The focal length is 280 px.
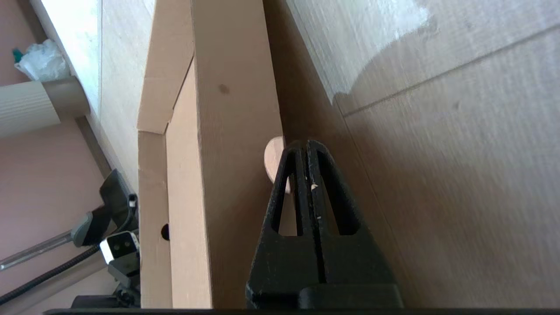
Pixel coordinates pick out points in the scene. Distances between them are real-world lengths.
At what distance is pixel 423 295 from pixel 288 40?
189mm

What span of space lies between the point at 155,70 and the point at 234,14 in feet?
0.468

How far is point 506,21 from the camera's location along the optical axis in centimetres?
10.5

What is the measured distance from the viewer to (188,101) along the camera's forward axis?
280 millimetres

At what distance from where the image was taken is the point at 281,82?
20.8cm

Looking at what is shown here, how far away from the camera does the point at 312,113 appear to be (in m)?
0.196

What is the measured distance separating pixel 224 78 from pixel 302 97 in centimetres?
6.9

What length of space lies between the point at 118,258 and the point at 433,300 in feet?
1.412

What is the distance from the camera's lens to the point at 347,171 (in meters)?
0.189

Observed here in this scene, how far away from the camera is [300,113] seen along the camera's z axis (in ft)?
0.671

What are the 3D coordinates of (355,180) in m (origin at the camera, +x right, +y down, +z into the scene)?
(0.049, 0.014, 0.187)

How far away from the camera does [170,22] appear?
0.722ft

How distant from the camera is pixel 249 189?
130 millimetres

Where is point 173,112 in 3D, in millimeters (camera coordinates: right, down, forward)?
(-133, -59, 339)

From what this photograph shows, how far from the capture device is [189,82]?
0.275 m

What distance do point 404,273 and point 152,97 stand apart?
298mm

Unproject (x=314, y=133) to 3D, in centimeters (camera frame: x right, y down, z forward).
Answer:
(2.2, -2.0, 20.0)

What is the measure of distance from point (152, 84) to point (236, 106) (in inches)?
7.55
